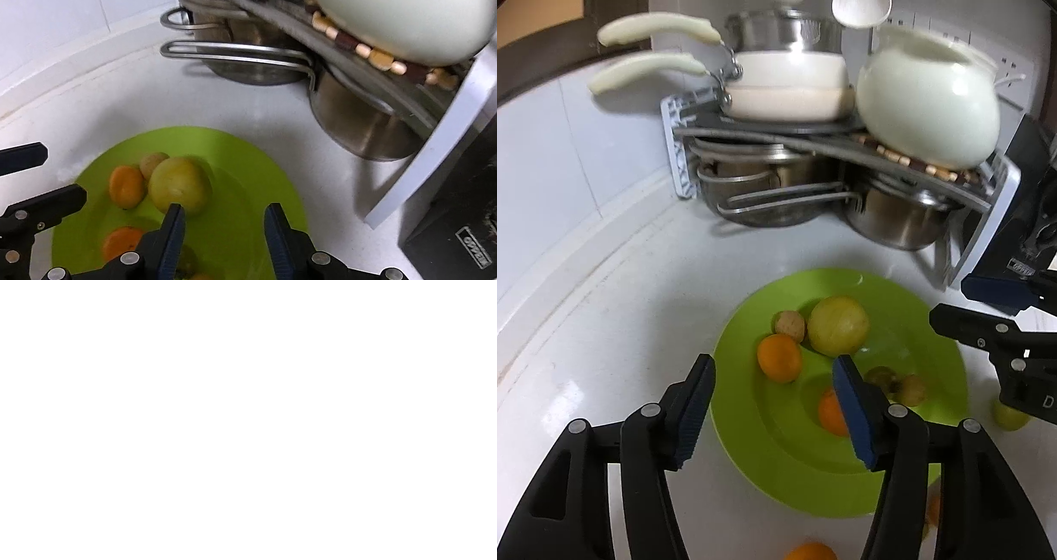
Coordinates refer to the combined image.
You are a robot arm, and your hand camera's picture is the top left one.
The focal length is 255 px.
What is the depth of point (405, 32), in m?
0.102
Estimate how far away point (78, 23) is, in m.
0.322
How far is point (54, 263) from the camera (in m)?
0.164
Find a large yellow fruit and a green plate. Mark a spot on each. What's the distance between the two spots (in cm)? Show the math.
Large yellow fruit: at (180, 184), depth ≈ 18.0 cm
Green plate: at (262, 171), depth ≈ 21.6 cm
Gap across the image ≈ 6.5 cm
Depth gap = 21.6 - 18.0 = 3.6 cm
Total distance = √(gap across the image² + depth gap²) = √(6.5² + 3.6²) = 7.4 cm
